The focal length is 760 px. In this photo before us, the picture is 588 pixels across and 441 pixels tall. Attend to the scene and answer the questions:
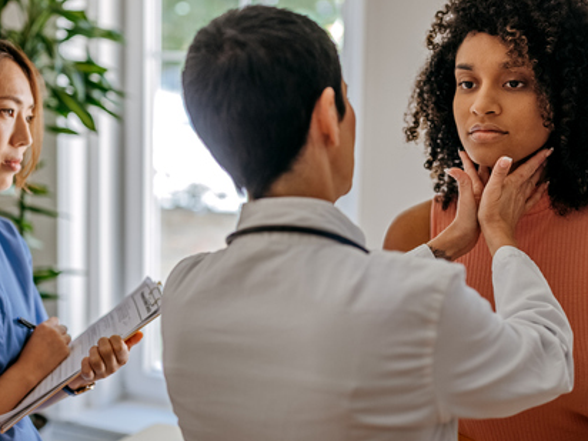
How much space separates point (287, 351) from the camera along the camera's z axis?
78 centimetres

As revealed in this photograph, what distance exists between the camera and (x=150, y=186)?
2948mm

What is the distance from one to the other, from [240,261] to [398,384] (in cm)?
21

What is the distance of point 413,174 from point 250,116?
158 centimetres

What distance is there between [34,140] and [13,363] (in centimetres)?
43

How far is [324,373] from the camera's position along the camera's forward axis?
2.50 ft

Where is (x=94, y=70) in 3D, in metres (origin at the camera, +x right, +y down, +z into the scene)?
(-0.63, -0.47, 2.37)

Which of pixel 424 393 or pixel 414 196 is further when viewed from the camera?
pixel 414 196

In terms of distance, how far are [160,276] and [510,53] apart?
6.74 ft

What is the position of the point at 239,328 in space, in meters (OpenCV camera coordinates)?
(-0.06, 0.12, 0.81)

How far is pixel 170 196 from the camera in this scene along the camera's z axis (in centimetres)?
296

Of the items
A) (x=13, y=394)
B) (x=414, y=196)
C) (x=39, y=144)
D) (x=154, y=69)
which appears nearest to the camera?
(x=13, y=394)

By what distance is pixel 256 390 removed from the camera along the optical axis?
804 mm

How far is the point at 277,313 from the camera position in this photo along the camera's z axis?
0.79 metres

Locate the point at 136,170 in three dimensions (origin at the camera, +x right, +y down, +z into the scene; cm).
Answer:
(-61, -19, 292)

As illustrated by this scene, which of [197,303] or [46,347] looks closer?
[197,303]

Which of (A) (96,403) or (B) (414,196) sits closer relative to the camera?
(B) (414,196)

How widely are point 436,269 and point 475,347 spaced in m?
0.09

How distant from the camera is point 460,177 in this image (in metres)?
1.22

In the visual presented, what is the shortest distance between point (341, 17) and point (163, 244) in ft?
3.68

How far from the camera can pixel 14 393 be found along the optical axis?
1265 mm

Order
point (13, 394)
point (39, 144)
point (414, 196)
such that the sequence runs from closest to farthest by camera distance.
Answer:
point (13, 394) → point (39, 144) → point (414, 196)

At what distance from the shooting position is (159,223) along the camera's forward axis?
2.99 m
